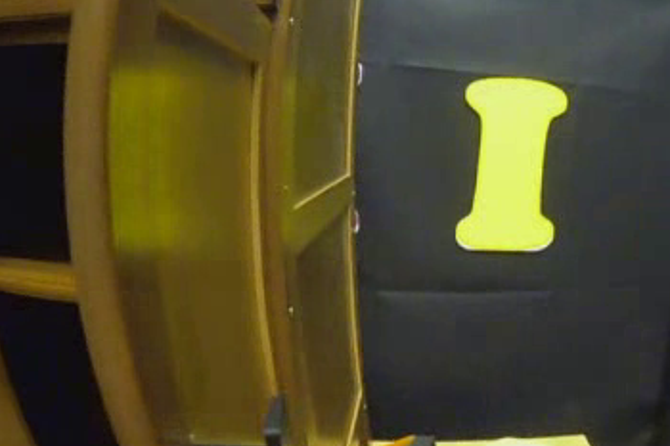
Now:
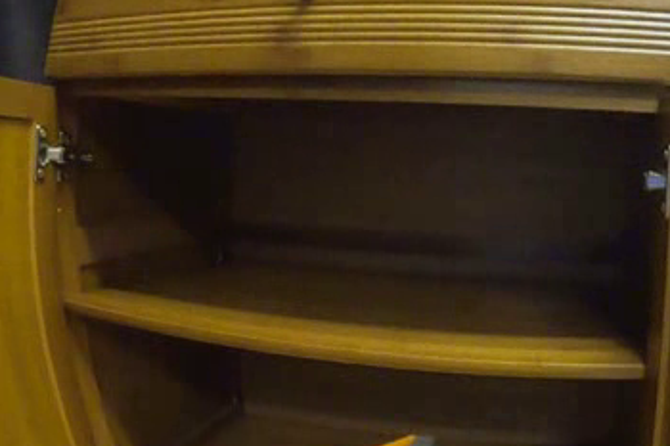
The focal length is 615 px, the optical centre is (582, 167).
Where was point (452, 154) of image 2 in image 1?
hidden
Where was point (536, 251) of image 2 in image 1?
hidden
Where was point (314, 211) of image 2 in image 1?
hidden
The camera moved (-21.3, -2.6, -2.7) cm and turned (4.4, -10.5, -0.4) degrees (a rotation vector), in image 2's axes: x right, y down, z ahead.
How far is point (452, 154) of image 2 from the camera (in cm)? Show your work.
In image 1: hidden, so can't triangulate
Depth ≈ 79.8 cm
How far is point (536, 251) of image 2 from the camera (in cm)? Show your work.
In image 1: hidden, so can't triangulate
Depth ≈ 80.9 cm
